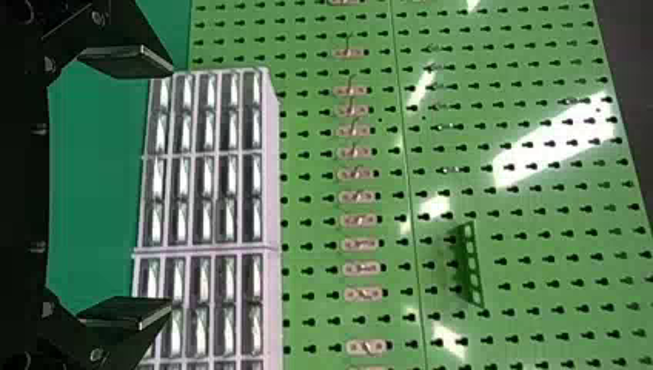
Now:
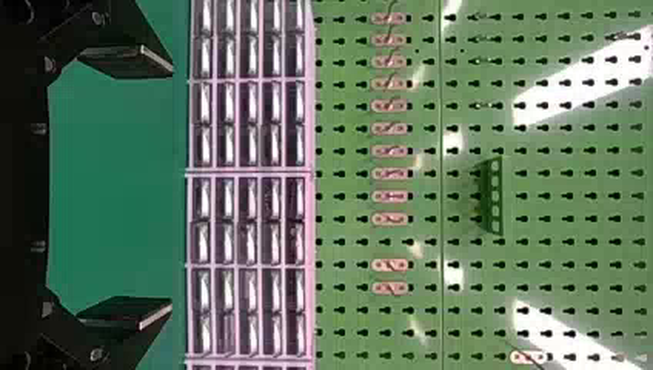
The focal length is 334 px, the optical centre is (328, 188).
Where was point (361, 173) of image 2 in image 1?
[329, 245]
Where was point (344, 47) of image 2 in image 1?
[307, 118]
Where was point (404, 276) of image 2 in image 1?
[382, 359]
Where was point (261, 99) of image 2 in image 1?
[217, 173]
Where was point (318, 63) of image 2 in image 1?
[282, 135]
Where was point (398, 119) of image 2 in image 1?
[365, 187]
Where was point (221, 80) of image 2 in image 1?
[176, 155]
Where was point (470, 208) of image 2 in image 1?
[448, 278]
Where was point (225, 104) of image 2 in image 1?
[179, 179]
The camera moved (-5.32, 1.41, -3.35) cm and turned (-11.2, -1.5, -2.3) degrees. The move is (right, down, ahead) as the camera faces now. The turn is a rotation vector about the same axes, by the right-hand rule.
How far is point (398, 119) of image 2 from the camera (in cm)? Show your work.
Match in image 1: (365, 187)
Lens distortion: small
Without the rotation = (365, 187) rotated by (11.2, 1.5, 2.3) degrees = (376, 122)
Shift in x = 376 − 398 = -22 px
Pixels from centre = 376 − 328 = 48 px
Depth = (focal length × move right − pixels from centre × move ahead) ÷ shift = (334 × (-5.32) − 48 × (-3.35)) ÷ (-22) = (-1776.88 − (-160.8)) ÷ (-22) = -1616.08 ÷ (-22) = 73.5 cm
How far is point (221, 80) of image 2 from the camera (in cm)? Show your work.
Match in image 1: (176, 155)
Lens distortion: small
Without the rotation = (176, 155) rotated by (11.2, 1.5, 2.3) degrees = (183, 81)
Shift in x = 183 − 221 = -38 px
Pixels from centre = 183 − 328 = -145 px
Depth = (focal length × move right − pixels from centre × move ahead) ÷ shift = (334 × (-5.32) − (-145) × (-3.35)) ÷ (-38) = (-1776.88 − 485.75) ÷ (-38) = -2262.63 ÷ (-38) = 59.5 cm
